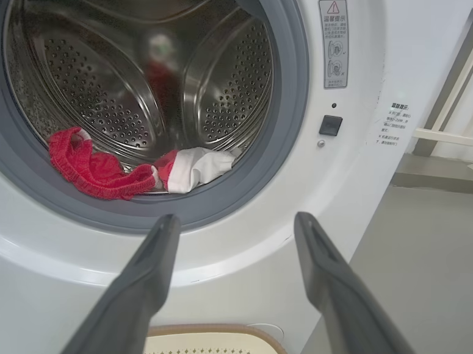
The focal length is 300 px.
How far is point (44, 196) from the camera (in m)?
0.330
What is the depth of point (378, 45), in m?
0.281
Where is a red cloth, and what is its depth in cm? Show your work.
Position in the image: (90, 170)
Edge pixels: (49, 142), (143, 193)
Size in the image = √((143 - 49)² + (193 - 142)²) = 107 px
True size ≈ 13.3 cm
Depth = focal length × true size / size in the image = 300 × 13.3 / 107 = 37.3 cm
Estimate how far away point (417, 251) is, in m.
0.983
